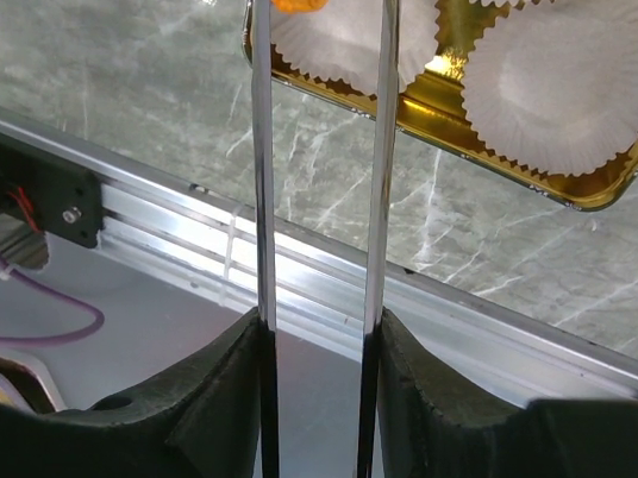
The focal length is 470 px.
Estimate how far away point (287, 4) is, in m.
0.185
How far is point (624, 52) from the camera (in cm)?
19.5
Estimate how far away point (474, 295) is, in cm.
30.3
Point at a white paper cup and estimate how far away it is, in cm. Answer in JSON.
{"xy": [570, 74], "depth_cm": 21.0}
